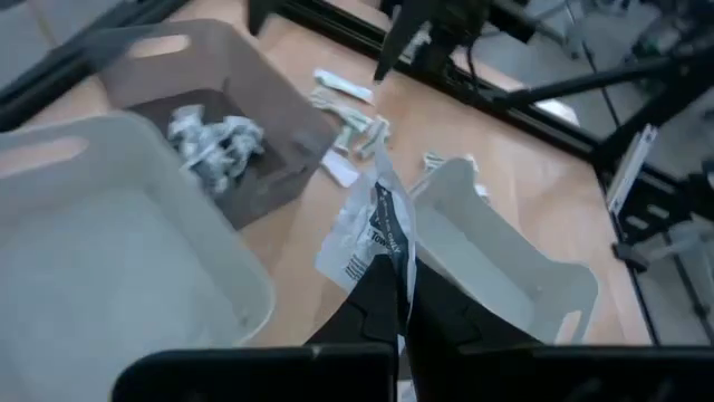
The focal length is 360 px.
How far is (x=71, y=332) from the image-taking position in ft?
0.798

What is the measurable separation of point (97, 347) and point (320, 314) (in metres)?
0.162

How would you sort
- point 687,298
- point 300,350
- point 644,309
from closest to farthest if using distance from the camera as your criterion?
point 300,350 < point 644,309 < point 687,298

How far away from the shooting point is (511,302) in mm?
399

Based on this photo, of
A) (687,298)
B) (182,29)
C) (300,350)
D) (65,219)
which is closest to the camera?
(300,350)

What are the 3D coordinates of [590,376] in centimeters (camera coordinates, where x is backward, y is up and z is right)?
(-3.5, -1.7, 2.2)

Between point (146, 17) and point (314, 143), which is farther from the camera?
point (146, 17)

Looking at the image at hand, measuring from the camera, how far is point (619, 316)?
455mm

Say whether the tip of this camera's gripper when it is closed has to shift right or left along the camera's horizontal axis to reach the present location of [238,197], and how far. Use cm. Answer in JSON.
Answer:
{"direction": "left", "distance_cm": 10.3}

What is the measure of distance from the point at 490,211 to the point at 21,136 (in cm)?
40.1

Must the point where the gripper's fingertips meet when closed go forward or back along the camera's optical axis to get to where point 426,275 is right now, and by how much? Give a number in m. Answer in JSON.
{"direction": "back", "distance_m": 0.020}

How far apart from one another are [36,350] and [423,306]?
281 mm

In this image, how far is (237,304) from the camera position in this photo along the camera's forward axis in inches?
10.99

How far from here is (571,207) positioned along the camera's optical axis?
0.558 metres

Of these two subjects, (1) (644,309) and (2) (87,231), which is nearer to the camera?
(2) (87,231)

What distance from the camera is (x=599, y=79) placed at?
1.805ft

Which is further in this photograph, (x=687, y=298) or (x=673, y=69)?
(x=687, y=298)

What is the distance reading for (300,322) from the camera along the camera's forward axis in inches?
12.04

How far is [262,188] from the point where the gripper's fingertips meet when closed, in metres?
0.206

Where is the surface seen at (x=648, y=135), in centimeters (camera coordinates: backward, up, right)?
(-58.8, 11.4, 47.6)

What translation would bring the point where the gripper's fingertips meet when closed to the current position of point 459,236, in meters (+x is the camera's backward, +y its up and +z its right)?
(-0.319, -0.018, 0.107)

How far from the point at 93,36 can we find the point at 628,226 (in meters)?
0.904

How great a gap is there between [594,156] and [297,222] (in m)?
0.577

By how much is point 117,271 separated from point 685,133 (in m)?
4.011

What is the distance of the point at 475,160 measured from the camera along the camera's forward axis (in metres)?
0.535

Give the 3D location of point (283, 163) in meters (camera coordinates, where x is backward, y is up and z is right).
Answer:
(-0.398, 0.045, -0.084)

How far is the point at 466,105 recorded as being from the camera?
61.5cm
